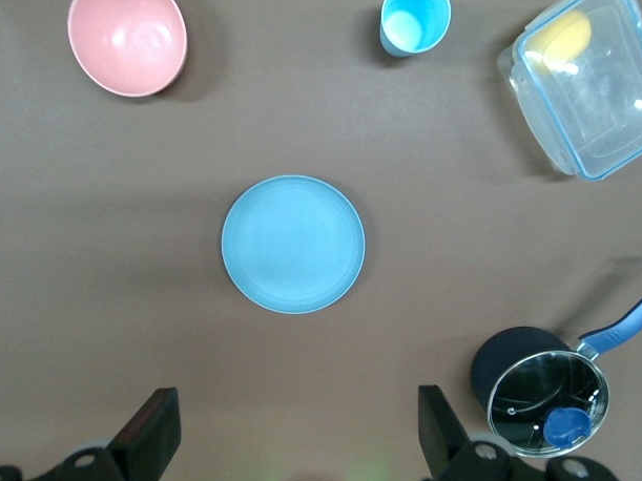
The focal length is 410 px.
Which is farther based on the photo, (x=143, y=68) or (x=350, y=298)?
(x=350, y=298)

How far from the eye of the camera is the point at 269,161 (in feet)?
1.84

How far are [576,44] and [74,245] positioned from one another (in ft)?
2.33

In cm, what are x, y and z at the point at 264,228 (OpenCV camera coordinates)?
(-8.1, -1.7, 58.1)

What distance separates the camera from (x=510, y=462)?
0.10 metres

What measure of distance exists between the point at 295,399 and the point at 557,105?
552mm

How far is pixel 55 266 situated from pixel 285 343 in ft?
1.17

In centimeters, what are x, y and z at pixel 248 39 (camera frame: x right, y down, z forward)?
(-9.3, -26.0, 52.6)

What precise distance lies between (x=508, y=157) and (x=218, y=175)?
0.40 m

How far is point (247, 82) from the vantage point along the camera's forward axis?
21.17 inches

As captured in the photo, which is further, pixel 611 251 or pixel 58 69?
pixel 611 251

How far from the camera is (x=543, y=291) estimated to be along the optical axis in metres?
0.60

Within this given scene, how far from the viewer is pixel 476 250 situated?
0.59 meters

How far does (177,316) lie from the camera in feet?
2.01

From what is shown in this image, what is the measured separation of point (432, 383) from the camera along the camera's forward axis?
2.097 ft

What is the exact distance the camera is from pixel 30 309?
2.000 ft

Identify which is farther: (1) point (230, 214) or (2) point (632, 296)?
(2) point (632, 296)

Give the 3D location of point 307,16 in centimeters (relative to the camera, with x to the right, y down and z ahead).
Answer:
(-1.7, -28.7, 51.9)

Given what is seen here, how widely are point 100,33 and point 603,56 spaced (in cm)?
60.6

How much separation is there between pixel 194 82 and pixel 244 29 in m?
0.09

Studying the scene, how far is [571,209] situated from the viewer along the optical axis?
57.4 cm
